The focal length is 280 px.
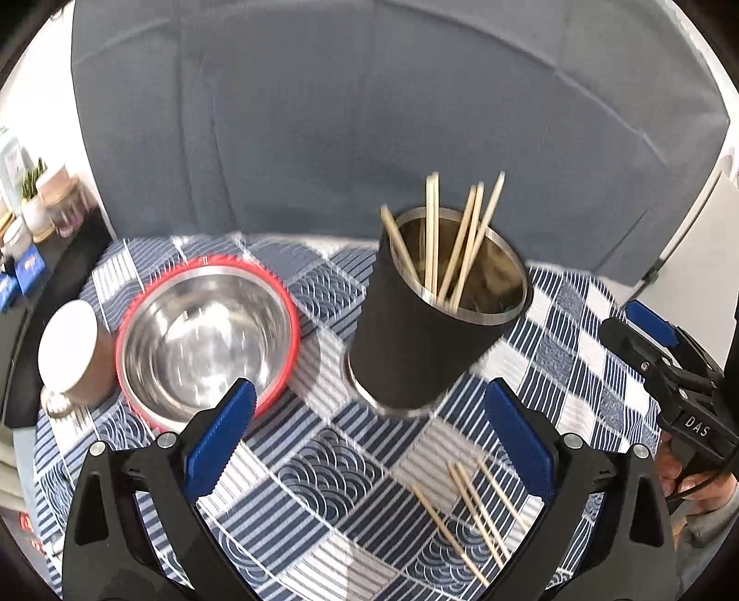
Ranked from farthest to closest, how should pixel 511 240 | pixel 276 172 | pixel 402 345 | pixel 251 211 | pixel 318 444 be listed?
pixel 511 240, pixel 251 211, pixel 276 172, pixel 318 444, pixel 402 345

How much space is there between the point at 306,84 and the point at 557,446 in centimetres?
32.2

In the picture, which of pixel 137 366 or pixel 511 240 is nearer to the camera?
pixel 137 366

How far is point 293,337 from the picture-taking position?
0.748 ft

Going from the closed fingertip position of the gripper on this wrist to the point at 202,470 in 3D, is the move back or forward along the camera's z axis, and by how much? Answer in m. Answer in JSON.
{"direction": "back", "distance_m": 0.071}

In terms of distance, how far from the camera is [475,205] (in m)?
0.197

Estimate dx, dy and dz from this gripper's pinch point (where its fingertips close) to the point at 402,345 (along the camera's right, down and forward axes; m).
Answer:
(0.022, -0.006, 0.052)

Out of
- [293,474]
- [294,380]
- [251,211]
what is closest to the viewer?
[293,474]

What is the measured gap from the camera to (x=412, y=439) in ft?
0.818

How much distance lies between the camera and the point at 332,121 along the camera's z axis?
254 mm

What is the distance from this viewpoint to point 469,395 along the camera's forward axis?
11.39 inches

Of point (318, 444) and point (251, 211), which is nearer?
point (318, 444)

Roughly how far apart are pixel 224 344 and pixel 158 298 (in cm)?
8.6

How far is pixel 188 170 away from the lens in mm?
273

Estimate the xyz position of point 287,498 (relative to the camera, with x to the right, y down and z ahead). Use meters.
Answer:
(-0.070, 0.170, 0.195)

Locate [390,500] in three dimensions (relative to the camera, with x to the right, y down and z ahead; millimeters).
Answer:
(20, 178, 209)

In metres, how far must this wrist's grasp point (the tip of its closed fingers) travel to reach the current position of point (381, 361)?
0.081

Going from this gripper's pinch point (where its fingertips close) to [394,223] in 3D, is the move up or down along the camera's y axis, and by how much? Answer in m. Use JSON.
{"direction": "up", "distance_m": 0.083}

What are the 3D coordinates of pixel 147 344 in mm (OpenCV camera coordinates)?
(-212, 42, 209)

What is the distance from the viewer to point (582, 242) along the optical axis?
414 millimetres

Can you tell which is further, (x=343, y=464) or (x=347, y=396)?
(x=347, y=396)

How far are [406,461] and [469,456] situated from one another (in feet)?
0.225

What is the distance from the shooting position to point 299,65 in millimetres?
199

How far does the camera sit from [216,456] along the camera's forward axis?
0.069 metres

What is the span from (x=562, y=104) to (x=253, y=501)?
0.531 m

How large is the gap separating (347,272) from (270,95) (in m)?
0.236

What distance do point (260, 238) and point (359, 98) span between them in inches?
9.01
